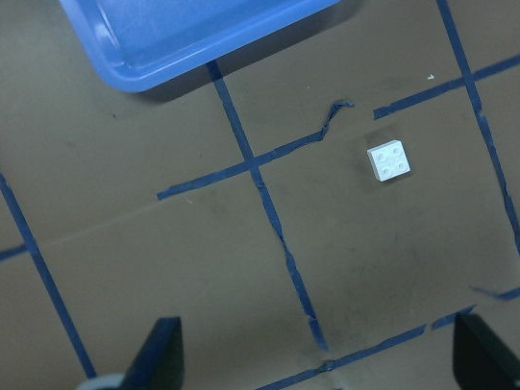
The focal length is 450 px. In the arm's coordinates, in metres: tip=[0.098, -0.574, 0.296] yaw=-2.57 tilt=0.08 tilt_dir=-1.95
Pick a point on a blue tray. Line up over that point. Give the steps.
Blue tray: pixel (158, 6)
Spot straight below the gripper: (276, 202)
Gap right in the picture ~ -0.110 m
Gap up in the picture ~ 0.198 m
Picture right, in the arm's axes = (cos(yaw), sin(yaw)) = (cos(-2.57), sin(-2.57)) = (-0.841, -0.541)
Picture up, in the arm's axes = (-sin(yaw), cos(yaw)) = (0.541, -0.841)
Move = gap right * picture right + gap up * picture up = -0.110 * (-0.841, -0.541) + 0.198 * (0.541, -0.841) = (0.200, -0.107) m
New position = tip + move = (0.098, -0.574) + (0.200, -0.107) = (0.298, -0.681) m
Distance to move = sqrt(0.200**2 + (-0.107)**2) = 0.227 m
Lined up before moving (within 0.02 m)? 0.227 >= 0.02, so no
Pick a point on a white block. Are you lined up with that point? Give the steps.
White block: pixel (388, 158)
Spot straight below the gripper: (276, 202)
Gap right in the picture ~ 0.111 m
Gap up in the picture ~ 0.044 m
Picture right, in the arm's axes = (cos(yaw), sin(yaw)) = (cos(-2.57), sin(-2.57)) = (-0.841, -0.541)
Picture up, in the arm's axes = (-sin(yaw), cos(yaw)) = (0.541, -0.841)
Move = gap right * picture right + gap up * picture up = 0.111 * (-0.841, -0.541) + 0.044 * (0.541, -0.841) = (-0.070, -0.097) m
New position = tip + move = (0.098, -0.574) + (-0.070, -0.097) = (0.028, -0.671) m
Distance to move = sqrt((-0.070)**2 + (-0.097)**2) = 0.120 m
Lined up (within 0.02 m)? 0.120 >= 0.02, so no
